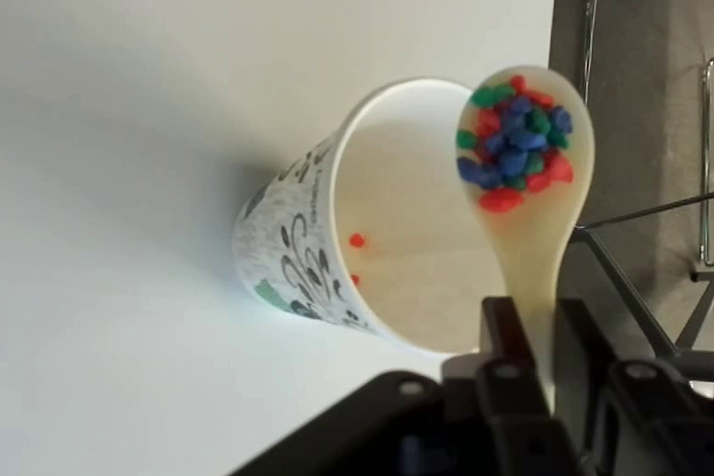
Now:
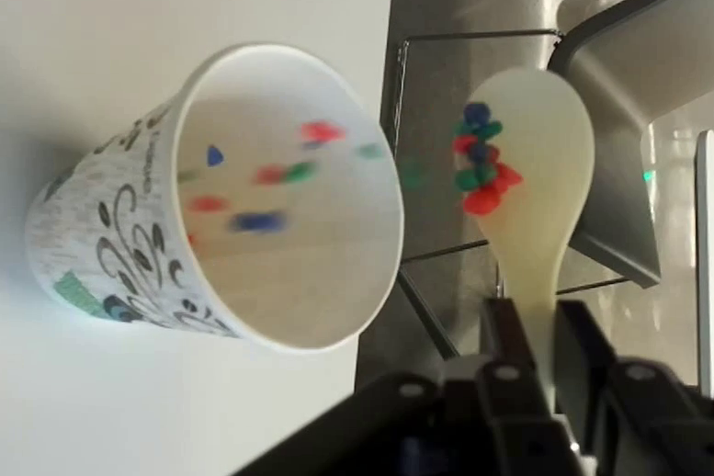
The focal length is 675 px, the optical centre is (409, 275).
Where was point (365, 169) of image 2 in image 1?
hidden
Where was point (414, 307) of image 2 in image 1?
[607, 273]
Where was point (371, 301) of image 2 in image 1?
hidden
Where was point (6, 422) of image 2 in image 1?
[224, 399]
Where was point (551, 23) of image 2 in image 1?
out of view
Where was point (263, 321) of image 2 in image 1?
[421, 320]
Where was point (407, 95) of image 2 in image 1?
[597, 50]
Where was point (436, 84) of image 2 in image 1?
[628, 35]
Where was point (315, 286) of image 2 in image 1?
[467, 287]
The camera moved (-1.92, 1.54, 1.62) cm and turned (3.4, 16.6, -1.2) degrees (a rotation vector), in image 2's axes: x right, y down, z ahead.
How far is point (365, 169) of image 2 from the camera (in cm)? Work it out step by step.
In image 1: hidden, so can't triangulate
Depth ≈ 22.9 cm
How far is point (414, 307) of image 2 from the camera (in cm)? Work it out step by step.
In image 1: (607, 273)
Lens distortion: small
Corrected for the turn = (607, 273) rotated by (-3.4, -16.6, 1.2) degrees = (406, 315)
Parallax in x = 406 − 414 = -8 px, too small to triangulate
Depth ≈ 148.3 cm
